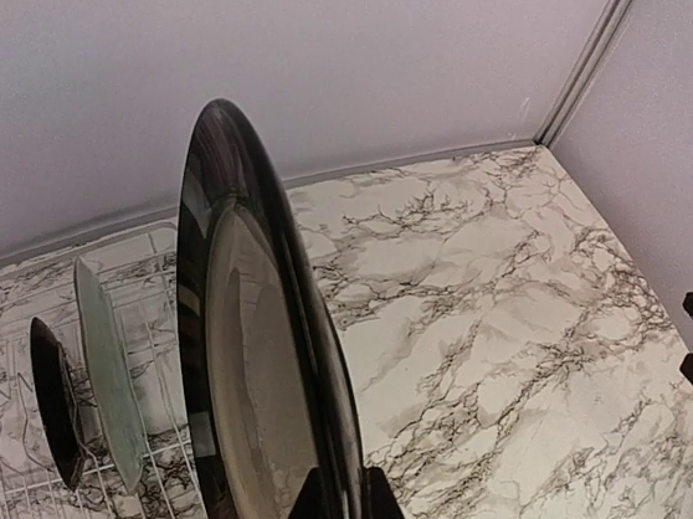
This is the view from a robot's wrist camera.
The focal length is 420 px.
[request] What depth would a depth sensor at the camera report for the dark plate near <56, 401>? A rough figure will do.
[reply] The dark plate near <56, 401> lies at roughly 10 in from the camera.
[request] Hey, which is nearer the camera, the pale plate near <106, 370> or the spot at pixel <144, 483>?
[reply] Between the pale plate near <106, 370> and the spot at pixel <144, 483>, the one more in the foreground is the pale plate near <106, 370>.
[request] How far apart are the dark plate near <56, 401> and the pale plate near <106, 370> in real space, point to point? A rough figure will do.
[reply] Between the dark plate near <56, 401> and the pale plate near <106, 370>, the distance is 3 in.
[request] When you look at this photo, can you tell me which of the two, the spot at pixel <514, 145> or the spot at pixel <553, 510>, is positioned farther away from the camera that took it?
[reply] Of the pair the spot at pixel <514, 145> and the spot at pixel <553, 510>, the one farther out is the spot at pixel <514, 145>.
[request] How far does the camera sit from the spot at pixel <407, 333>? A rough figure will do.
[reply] The camera depth at the spot at pixel <407, 333> is 19 in.
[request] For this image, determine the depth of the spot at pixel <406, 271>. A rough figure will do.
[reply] The z-distance from the camera to the spot at pixel <406, 271> is 21 in.
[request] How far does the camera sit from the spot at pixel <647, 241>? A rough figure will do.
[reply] In camera coordinates, the spot at pixel <647, 241> has a depth of 24 in.
